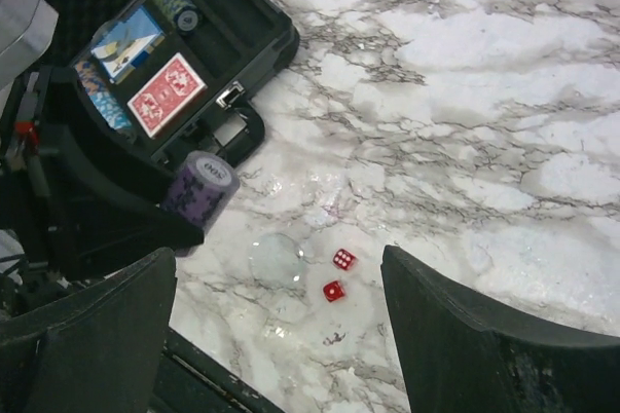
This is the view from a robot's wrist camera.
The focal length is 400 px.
Compared with the fingertips, the black case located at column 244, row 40 sits off to the side by 2 inches left.
The approach-axis offset between the TCP and the black case is 15 inches.
The separation between the fingertips and the red die located at column 344, row 259 measures 11 inches.
